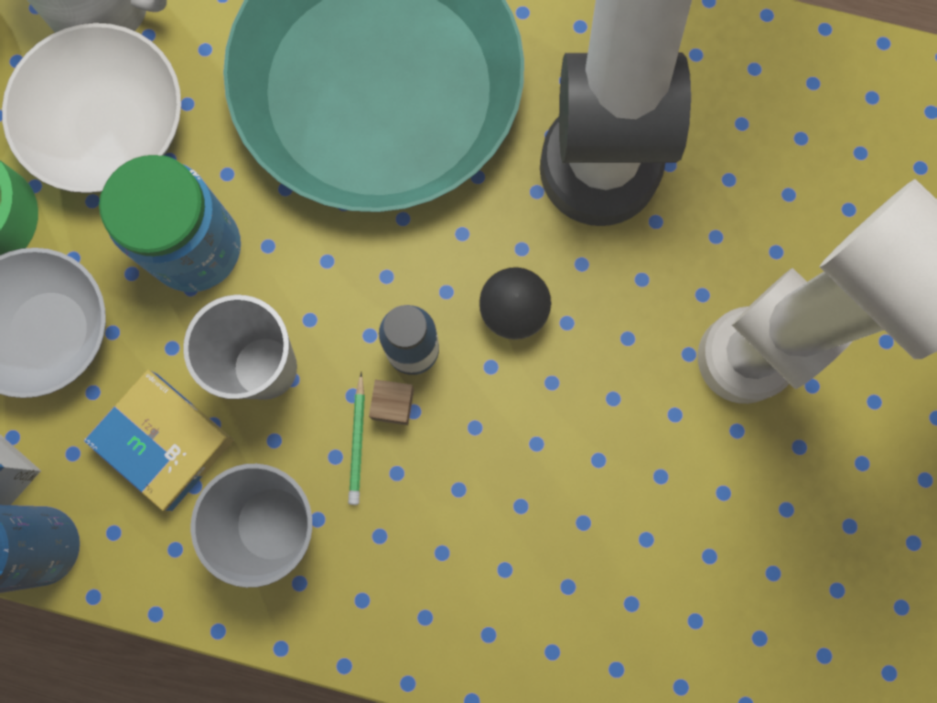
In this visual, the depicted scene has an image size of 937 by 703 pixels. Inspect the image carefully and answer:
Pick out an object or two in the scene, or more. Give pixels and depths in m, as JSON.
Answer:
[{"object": "jar", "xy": [169, 222], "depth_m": 0.697}, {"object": "cup", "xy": [251, 525], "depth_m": 0.775}]

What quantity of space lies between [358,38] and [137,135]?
20.1 cm

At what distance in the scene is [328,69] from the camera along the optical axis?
0.84 metres

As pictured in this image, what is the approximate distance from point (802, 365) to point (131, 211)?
1.539 feet

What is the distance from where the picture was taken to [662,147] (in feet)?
2.24

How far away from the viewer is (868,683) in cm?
75.9

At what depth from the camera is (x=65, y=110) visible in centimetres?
83.0

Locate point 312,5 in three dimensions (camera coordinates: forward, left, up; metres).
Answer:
(0.845, 0.132, 0.294)

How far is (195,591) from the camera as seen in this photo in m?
0.77

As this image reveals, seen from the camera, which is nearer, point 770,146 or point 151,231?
point 151,231

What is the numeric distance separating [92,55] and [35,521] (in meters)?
0.38

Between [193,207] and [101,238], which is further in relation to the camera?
[101,238]

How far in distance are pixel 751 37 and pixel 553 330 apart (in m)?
0.30

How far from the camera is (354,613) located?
0.77 meters

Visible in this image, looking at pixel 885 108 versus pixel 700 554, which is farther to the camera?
pixel 885 108

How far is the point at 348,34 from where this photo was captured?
842mm

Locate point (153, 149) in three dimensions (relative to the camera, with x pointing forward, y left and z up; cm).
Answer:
(81.9, 25.9, 16.6)

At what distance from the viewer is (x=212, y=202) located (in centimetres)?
72.4
